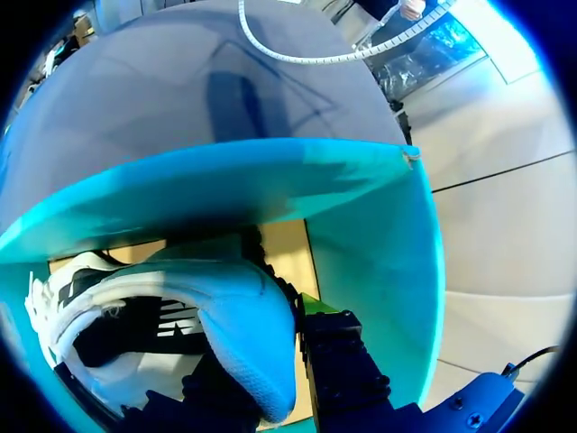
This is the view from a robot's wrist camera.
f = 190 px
Q1. Point (425, 181) vs point (176, 94), which is nearer the lens?
A1. Point (425, 181)

Q2. camera to point (195, 106) distance pls
A2. 17.8 cm

Q3. Give me the range from the camera to point (431, 290).
A3. 6.4 cm

Q4. How far away does point (158, 109) sit from the point where this was shot?
A4. 16.4 cm

